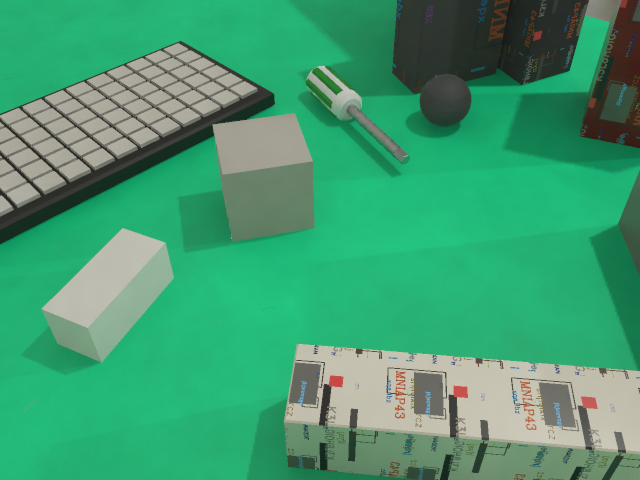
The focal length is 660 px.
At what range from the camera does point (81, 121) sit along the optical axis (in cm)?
50.1

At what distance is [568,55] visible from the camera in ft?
1.85

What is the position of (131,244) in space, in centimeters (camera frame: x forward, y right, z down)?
(38.2, -11.0, 0.3)

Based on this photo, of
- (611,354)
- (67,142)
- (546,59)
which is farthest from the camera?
(546,59)

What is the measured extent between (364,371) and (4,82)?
453 mm

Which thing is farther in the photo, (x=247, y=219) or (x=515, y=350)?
(x=247, y=219)

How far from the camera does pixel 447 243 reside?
1.387ft

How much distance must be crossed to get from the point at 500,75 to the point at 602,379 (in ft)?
1.14

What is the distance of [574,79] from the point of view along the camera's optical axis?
0.57 metres

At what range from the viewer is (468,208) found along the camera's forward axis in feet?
1.47

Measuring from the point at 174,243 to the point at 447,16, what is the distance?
27.9 cm

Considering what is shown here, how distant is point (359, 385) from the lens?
11.68 inches

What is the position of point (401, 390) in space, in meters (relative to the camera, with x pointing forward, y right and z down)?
(0.294, 0.037, 0.068)

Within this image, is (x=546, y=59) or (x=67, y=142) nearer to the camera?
(x=67, y=142)

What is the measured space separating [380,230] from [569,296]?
123mm

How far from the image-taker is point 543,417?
0.930 feet

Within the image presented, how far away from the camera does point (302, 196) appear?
16.30 inches
